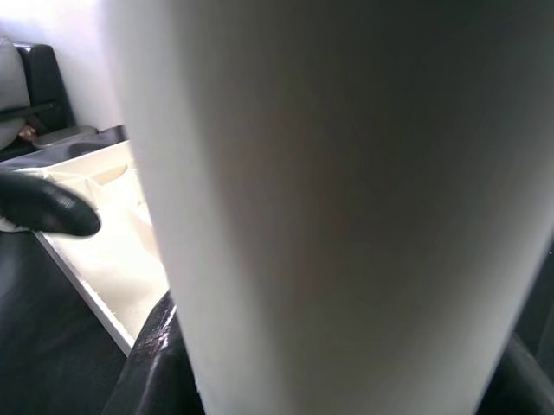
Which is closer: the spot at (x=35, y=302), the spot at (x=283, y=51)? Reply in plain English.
It looks like the spot at (x=283, y=51) is nearer.
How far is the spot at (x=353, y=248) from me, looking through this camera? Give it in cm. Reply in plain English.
About 5 centimeters.
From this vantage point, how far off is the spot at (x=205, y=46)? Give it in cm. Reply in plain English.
Close to 4 centimeters.
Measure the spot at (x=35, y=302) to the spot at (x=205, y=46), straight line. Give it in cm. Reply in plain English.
Somewhere around 25 centimeters.
